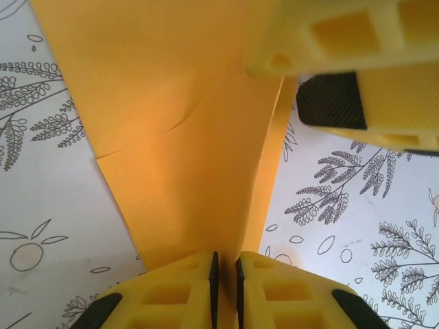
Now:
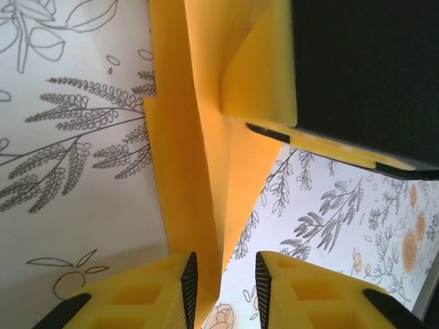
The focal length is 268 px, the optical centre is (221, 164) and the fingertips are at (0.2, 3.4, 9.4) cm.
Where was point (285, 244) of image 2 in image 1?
[305, 193]
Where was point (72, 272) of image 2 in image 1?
[28, 244]
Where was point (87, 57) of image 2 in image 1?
[7, 41]
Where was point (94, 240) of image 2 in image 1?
[46, 210]
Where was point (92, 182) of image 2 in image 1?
[34, 155]
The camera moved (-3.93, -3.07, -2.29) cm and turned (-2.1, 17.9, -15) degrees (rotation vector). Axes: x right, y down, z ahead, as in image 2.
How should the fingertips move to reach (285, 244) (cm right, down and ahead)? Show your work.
Same point in image 1: (305, 193)
Lens distortion: small
Corrected for the turn = (305, 193) rotated by (2.1, -17.9, 15) degrees = (211, 191)
Shift in x = 211 - 285 = -74 px
Pixels from centre = 211 - 221 = -10 px
Depth = (focal length × move right - pixels from centre × move ahead) / shift = (268 × (-3.93) - (-10) × (-2.29)) / (-74) = (-1053.24 - 22.9) / (-74) = -1076.14 / (-74) = 14.5 cm
Right of the camera = (x - centre x) × depth / focal length = (285 - 221) × 14.5 / 268 = 3.5 cm
Down from the camera = (y - centre y) × depth / focal length = (244 - 164) × 14.5 / 268 = 4.3 cm
From the fingertips = (right, down, depth) - fingertips = (3.5, 4.3, 14.5) - (0.2, 3.4, 9.4) = (3.3, 0.9, 5.1) cm
Is that point where the fingertips would close? no
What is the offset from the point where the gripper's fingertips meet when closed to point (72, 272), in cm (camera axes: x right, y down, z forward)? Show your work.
Same point in image 1: (28, 244)
Lens distortion: small
Corrected for the turn = (28, 244) rotated by (2.1, -17.9, 15) degrees = (-161, 176)
Shift in x = -161 - 72 = -233 px
Pixels from centre = -161 - 221 = -382 px
Depth = (focal length × move right - pixels from centre × move ahead) / shift = (268 × (-3.93) - (-382) × (-2.29)) / (-233) = (-1053.24 - 874.78) / (-233) = -1928.02 / (-233) = 8.3 cm
Right of the camera = (x - centre x) × depth / focal length = (72 - 221) × 8.3 / 268 = -4.6 cm
Down from the camera = (y - centre y) × depth / focal length = (272 - 164) × 8.3 / 268 = 3.3 cm
From the fingertips = (right, down, depth) - fingertips = (-4.6, 3.3, 8.3) - (0.2, 3.4, 9.4) = (-4.8, -0.1, -1.1) cm
Is that point where the fingertips would close? maybe
